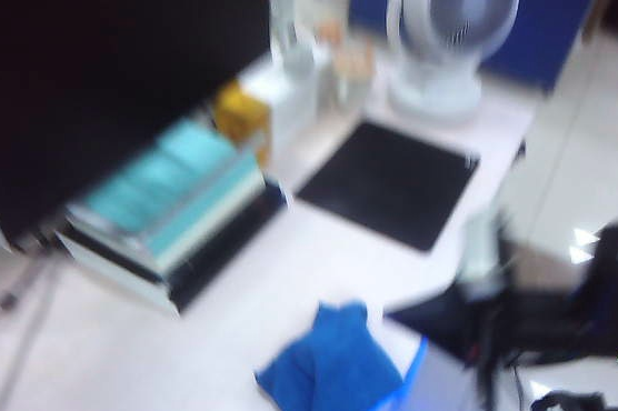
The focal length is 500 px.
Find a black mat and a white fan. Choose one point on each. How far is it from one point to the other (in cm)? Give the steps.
Black mat: pixel (387, 183), depth: about 95.8 cm
White fan: pixel (436, 54), depth: about 98.5 cm
Difference in the image plane: about 27.2 cm
Depth difference = 98.5 - 95.8 = 2.7 cm
Total distance = sqrt(difference in the image plane^2 + depth difference^2) = sqrt(27.2^2 + 2.7^2) = 27.3 cm
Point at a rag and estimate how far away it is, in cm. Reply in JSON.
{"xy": [330, 379], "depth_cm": 62.4}
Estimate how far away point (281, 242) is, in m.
0.846
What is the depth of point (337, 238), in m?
0.861
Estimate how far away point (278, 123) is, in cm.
94.2
